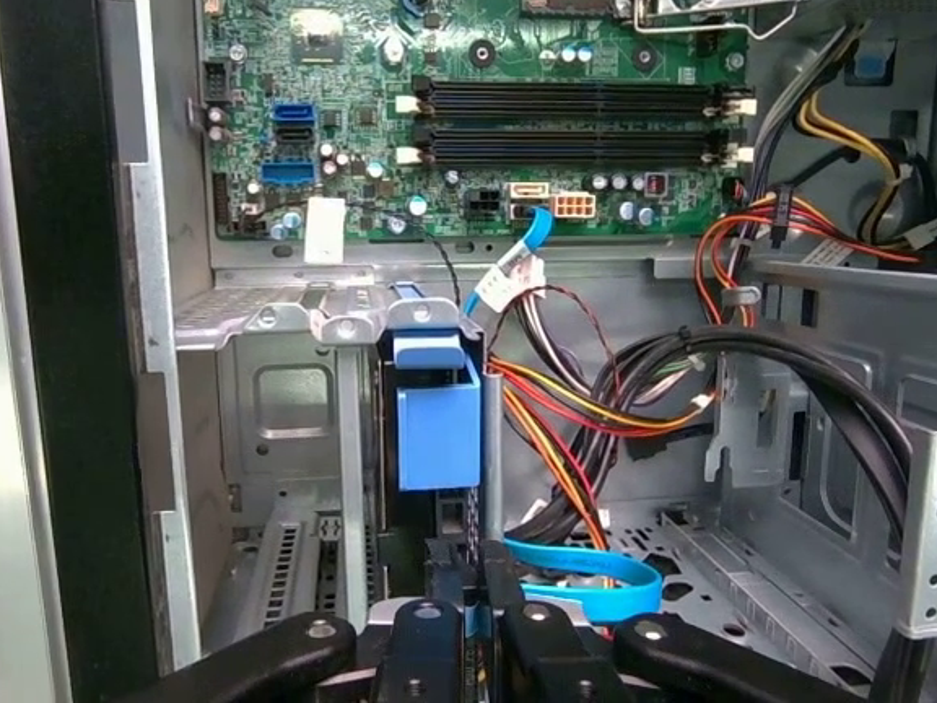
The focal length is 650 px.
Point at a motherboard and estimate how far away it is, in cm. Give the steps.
Pixel: (451, 77)
Edge pixels: (204, 81), (742, 81)
Span in pixels = 742 - 204 = 538 px
Real span ~ 24.2 cm
Distance = focal length * real span / span in pixels = 650 * 24.2 / 538 = 29.2 cm
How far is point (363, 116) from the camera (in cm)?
27.8
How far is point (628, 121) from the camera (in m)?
0.291
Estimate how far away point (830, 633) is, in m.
0.245
